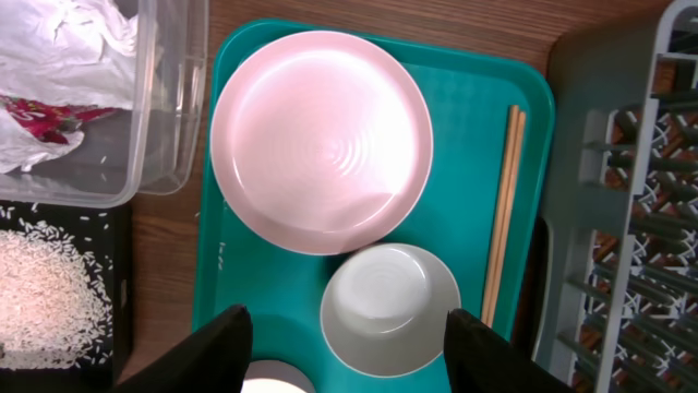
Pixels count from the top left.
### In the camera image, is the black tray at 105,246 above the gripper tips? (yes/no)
yes

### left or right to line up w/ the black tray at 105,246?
left

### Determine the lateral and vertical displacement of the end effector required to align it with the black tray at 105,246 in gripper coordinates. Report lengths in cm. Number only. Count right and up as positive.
-21.7, -10.2

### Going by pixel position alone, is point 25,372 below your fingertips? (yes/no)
yes

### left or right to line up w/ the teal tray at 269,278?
left

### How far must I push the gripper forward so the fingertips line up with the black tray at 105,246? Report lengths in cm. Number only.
18.8

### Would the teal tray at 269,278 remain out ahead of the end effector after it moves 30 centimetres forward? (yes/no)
no

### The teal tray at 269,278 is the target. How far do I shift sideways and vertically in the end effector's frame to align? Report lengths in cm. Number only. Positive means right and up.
-7.6, -14.1

